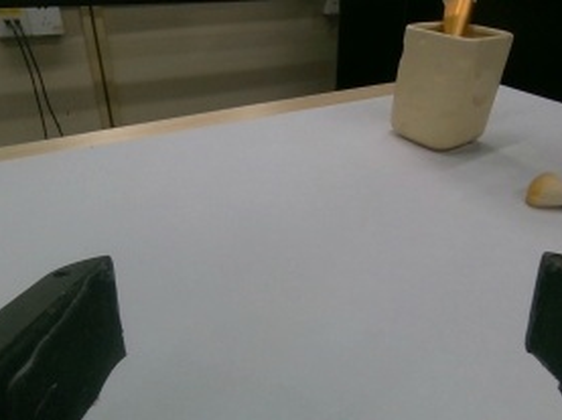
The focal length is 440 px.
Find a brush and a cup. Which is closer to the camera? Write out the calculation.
Brush: at (552, 193), depth ≈ 35.6 cm
Cup: at (451, 65), depth ≈ 40.0 cm
Compare the depths: 35.6 < 40.0
Closer to the camera: brush
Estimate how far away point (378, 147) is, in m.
0.454
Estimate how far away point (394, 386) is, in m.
0.213
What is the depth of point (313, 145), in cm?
45.4
